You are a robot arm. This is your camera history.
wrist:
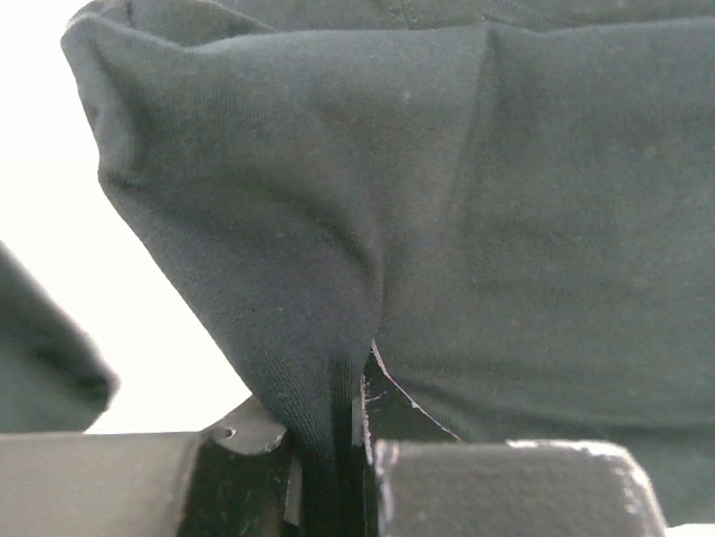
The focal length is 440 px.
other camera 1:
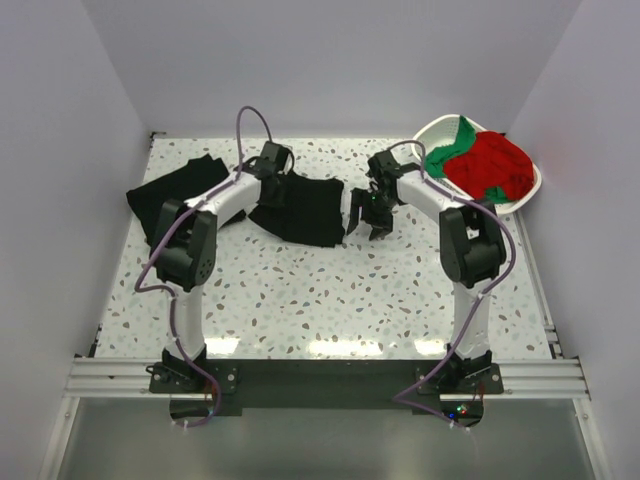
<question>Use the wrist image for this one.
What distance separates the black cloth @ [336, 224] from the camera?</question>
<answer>14.0 cm</answer>
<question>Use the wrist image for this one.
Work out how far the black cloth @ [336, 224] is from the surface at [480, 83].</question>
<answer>7.8 cm</answer>
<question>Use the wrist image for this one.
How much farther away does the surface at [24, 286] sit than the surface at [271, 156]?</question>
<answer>4.4 cm</answer>
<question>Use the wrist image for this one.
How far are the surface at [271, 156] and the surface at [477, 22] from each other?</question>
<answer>9.3 cm</answer>
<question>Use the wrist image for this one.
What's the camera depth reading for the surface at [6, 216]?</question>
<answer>17.7 cm</answer>
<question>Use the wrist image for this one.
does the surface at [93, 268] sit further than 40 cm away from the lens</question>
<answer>no</answer>
